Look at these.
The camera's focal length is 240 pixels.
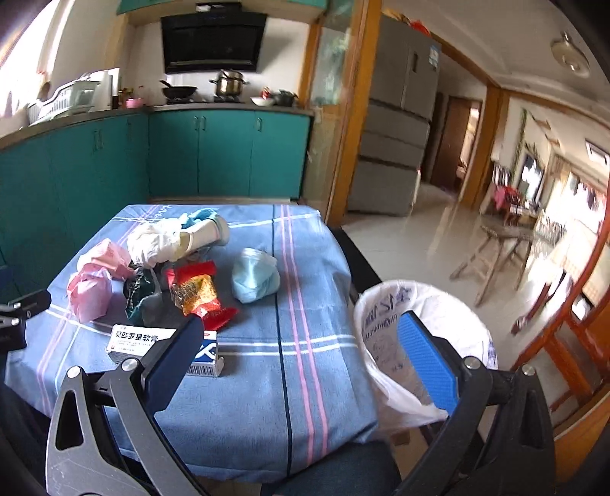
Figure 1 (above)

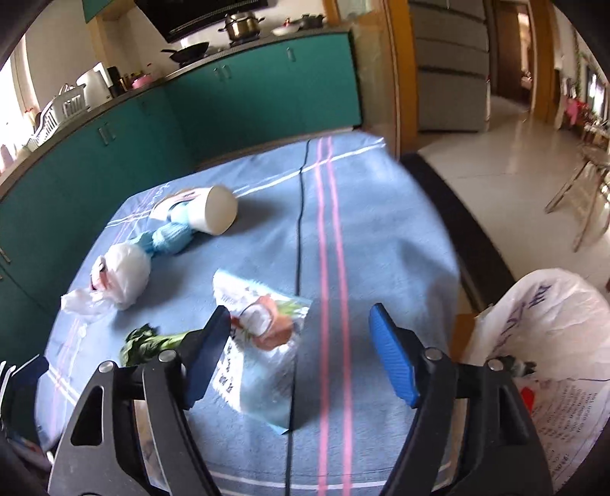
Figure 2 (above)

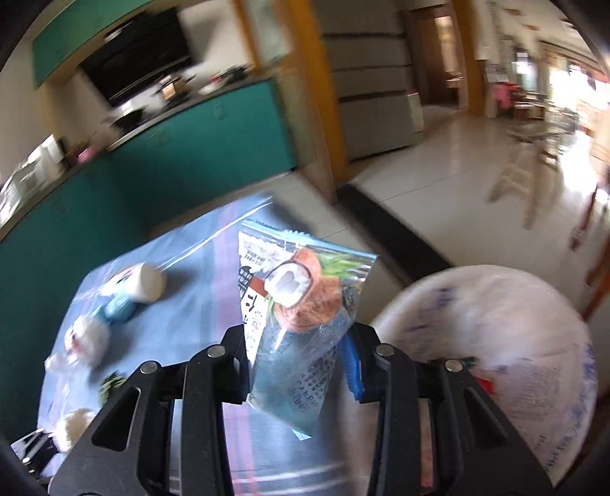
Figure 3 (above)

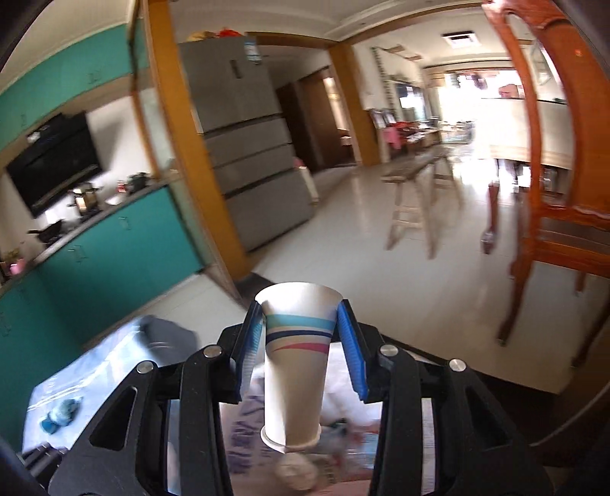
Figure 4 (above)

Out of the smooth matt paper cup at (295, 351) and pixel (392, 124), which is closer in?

smooth matt paper cup at (295, 351)

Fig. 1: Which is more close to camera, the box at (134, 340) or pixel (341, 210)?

box at (134, 340)

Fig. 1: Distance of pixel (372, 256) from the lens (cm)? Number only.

146

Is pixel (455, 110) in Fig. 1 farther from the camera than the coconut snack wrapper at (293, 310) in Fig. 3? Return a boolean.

true

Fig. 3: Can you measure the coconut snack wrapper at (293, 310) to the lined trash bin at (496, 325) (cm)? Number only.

28

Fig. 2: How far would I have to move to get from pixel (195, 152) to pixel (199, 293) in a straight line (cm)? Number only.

172

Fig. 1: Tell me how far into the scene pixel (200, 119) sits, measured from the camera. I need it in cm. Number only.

144

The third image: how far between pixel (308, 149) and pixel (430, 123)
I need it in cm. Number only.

208

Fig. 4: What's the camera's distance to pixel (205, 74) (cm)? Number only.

128

